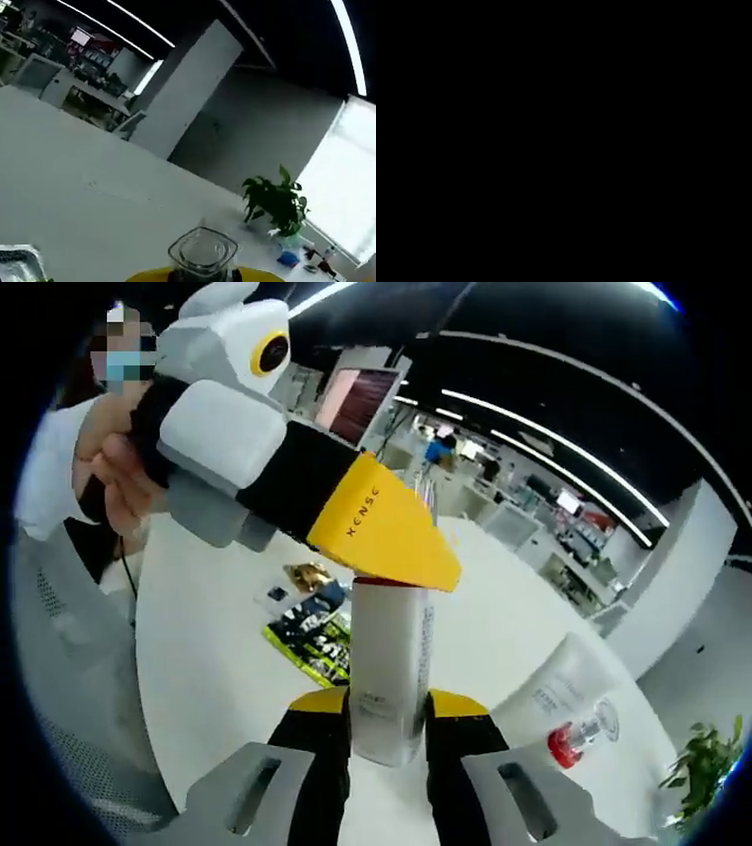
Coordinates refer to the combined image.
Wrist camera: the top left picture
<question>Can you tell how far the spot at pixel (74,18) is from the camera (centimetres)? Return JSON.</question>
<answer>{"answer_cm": 433}</answer>
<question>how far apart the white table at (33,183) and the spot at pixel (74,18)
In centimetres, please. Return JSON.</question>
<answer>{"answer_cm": 598}</answer>
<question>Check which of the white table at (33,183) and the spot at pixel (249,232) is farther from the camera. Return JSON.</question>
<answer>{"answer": "spot at pixel (249,232)"}</answer>
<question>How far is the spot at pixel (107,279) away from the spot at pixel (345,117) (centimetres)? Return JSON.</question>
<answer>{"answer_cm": 303}</answer>
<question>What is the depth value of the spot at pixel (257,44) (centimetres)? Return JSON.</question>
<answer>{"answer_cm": 292}</answer>
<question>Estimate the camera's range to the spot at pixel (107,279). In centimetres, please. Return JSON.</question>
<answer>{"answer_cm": 25}</answer>
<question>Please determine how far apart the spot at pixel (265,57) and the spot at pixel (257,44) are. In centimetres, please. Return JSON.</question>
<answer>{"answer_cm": 44}</answer>
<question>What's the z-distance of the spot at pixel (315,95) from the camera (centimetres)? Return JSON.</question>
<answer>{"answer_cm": 267}</answer>
